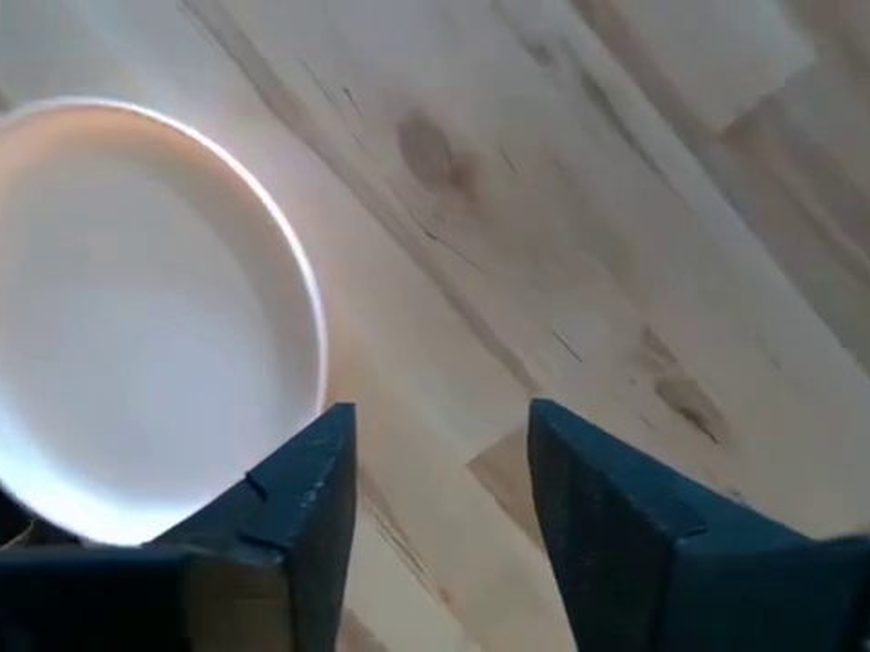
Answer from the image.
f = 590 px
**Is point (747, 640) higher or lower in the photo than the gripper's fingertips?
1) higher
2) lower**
2)

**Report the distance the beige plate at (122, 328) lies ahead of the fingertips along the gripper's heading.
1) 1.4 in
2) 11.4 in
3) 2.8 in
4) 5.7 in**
4)

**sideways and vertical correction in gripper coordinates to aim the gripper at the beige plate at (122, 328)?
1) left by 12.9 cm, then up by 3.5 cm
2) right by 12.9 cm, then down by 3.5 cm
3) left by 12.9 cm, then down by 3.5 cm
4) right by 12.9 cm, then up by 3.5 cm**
3)

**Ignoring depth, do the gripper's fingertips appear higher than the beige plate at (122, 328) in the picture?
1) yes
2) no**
2)

